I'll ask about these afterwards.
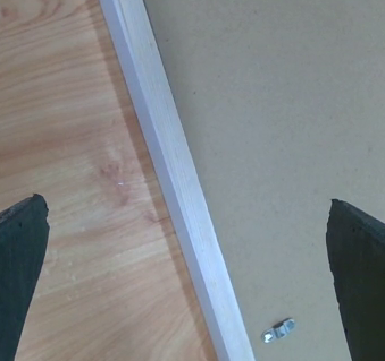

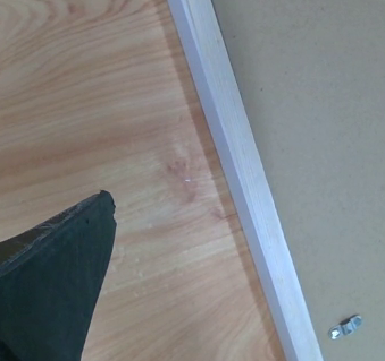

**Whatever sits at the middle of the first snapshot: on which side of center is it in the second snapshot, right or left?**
right

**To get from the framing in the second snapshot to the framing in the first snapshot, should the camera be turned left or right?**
right

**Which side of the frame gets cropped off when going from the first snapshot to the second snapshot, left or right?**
right

